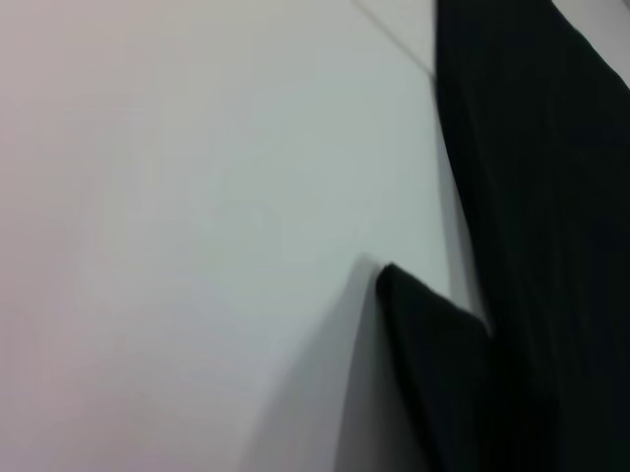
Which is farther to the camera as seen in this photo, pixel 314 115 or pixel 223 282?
pixel 314 115

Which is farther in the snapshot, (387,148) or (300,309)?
(387,148)

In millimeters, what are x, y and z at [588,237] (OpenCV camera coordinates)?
(198, -1, 428)

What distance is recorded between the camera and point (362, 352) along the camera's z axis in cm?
24.3

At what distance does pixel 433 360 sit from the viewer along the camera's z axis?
10.30 inches

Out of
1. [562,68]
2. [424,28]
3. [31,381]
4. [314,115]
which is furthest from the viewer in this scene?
[562,68]

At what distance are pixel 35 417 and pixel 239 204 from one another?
0.346ft

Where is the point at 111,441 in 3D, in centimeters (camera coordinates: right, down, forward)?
(-5.4, 5.5, 16.5)

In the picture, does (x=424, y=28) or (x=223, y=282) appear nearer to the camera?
(x=223, y=282)

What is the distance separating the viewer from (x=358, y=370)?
9.34 inches

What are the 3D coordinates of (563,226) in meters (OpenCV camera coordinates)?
(0.172, -0.009, 0.407)

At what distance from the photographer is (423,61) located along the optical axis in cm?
38.3

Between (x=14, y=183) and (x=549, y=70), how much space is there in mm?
470

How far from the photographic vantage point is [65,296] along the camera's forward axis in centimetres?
17.3

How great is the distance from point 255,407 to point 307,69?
0.172m

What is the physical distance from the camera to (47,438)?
0.507ft

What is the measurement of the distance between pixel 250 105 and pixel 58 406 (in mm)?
148

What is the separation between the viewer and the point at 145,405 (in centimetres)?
17.5

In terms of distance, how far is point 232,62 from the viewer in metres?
0.262

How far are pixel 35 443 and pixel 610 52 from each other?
741 millimetres

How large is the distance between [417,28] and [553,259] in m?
0.173

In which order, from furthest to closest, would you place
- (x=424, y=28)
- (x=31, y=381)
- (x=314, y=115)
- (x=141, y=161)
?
(x=424, y=28) → (x=314, y=115) → (x=141, y=161) → (x=31, y=381)

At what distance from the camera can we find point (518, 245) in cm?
35.0
